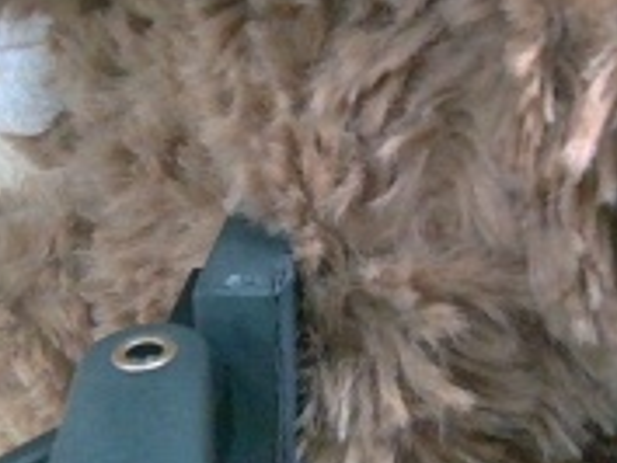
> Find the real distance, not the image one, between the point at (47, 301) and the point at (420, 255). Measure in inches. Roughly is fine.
My estimate is 3 in.
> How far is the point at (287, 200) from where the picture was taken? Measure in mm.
Maybe 82 mm.
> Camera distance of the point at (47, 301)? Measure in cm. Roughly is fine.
About 13 cm from the camera.
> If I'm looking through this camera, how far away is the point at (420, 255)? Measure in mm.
About 77 mm from the camera.
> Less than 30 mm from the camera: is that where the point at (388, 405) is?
no
